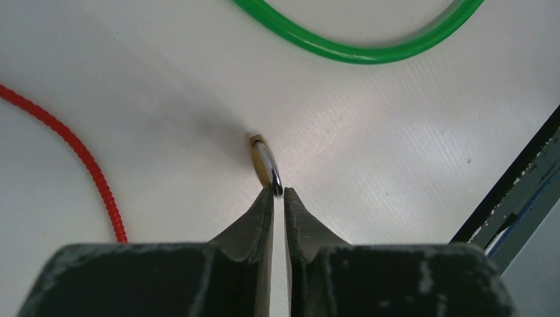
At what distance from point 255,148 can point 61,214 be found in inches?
4.56

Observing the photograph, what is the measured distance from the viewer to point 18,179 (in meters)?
0.143

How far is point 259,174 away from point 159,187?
6.2cm

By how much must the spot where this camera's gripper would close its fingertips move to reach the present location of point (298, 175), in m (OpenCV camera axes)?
(0.014, -0.006, 0.067)

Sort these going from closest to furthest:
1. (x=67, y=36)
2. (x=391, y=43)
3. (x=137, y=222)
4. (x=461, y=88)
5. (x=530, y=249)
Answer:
(x=67, y=36) < (x=137, y=222) < (x=391, y=43) < (x=461, y=88) < (x=530, y=249)

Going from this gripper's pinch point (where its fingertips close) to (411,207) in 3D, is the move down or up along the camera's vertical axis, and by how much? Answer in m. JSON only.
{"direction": "down", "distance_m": 0.031}

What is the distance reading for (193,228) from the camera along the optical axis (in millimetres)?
191

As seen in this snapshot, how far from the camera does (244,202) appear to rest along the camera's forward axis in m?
0.203

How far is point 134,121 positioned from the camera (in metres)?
0.159

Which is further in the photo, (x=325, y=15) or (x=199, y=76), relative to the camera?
(x=325, y=15)

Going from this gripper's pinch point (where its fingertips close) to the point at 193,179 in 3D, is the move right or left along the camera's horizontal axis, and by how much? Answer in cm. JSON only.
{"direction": "left", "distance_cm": 5.5}

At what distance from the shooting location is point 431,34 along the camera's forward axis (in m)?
0.228

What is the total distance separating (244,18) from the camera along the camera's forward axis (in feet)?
0.557

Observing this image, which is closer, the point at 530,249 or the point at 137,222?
the point at 137,222

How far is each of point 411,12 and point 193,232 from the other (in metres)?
0.234

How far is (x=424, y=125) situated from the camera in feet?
0.859

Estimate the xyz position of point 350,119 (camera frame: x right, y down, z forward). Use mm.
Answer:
(55, -32, 224)

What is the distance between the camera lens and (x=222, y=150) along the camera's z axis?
0.609 ft

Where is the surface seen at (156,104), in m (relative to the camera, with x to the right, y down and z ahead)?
(-0.072, -0.031, 0.162)

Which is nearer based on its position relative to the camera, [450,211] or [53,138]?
[53,138]

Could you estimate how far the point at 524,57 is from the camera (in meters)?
0.301

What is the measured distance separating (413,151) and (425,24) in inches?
4.29

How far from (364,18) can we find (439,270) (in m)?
0.212

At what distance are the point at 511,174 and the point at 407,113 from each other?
0.222m

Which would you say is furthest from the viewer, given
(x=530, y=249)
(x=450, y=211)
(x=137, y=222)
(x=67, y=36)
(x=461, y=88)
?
(x=530, y=249)

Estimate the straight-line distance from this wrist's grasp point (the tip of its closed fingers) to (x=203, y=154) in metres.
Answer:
0.061

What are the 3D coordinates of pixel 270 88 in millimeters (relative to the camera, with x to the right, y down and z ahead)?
(-7, -47, 189)
